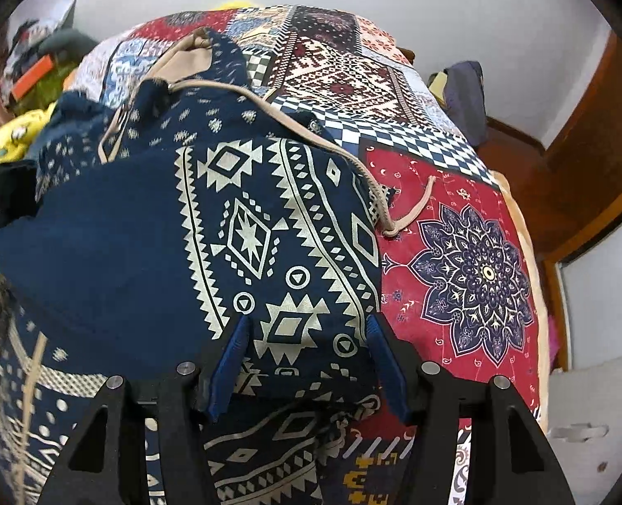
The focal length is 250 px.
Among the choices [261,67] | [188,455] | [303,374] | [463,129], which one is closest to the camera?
[188,455]

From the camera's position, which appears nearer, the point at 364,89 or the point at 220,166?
the point at 220,166

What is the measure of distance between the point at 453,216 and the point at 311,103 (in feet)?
0.642

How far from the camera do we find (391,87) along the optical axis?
0.323 m

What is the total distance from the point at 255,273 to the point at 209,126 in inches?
4.62

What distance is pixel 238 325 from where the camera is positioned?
100mm

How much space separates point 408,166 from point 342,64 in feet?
0.933

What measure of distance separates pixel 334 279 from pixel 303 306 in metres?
0.019

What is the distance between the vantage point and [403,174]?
0.181 meters

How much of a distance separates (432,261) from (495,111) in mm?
1736

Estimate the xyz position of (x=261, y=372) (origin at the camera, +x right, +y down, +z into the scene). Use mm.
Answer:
(-22, 53, 102)

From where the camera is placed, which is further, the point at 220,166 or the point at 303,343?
the point at 220,166

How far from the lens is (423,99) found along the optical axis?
32.3 centimetres

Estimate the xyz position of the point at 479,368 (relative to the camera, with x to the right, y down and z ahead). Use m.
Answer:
(0.102, 0.069, 0.116)

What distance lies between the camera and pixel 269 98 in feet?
0.720

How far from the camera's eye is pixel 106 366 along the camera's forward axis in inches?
3.71

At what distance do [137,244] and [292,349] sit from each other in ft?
0.331

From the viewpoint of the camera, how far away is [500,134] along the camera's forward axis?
120.9 cm

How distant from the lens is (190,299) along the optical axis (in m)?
0.113

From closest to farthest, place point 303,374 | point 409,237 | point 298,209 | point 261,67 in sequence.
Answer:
point 303,374 → point 298,209 → point 409,237 → point 261,67

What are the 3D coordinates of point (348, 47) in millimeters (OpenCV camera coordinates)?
(72, -381, 353)

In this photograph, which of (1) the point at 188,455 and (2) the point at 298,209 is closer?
(1) the point at 188,455

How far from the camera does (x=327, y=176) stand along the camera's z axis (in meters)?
0.129
